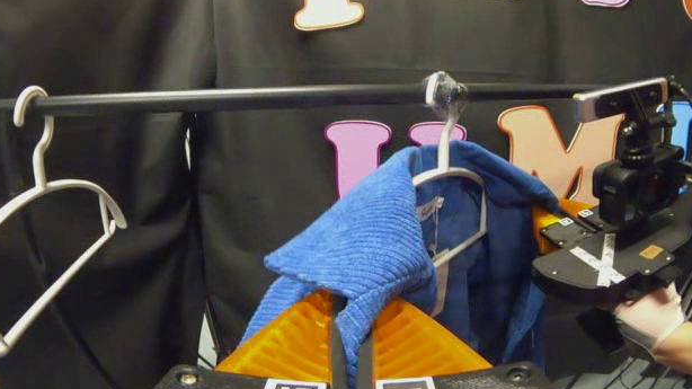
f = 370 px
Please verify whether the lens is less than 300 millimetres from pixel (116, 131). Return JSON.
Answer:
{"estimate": false}
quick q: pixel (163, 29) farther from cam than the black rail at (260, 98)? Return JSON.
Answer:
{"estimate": true}
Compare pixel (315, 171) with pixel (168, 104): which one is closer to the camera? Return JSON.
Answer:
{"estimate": "pixel (168, 104)"}
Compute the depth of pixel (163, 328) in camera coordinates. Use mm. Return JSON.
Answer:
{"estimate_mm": 715}
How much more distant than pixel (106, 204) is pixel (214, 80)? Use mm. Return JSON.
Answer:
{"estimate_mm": 437}
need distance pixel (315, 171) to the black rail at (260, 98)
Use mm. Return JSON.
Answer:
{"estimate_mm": 564}
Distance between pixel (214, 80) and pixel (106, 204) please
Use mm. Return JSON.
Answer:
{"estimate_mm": 551}
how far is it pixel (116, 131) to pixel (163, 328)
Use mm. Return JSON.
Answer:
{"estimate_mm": 510}
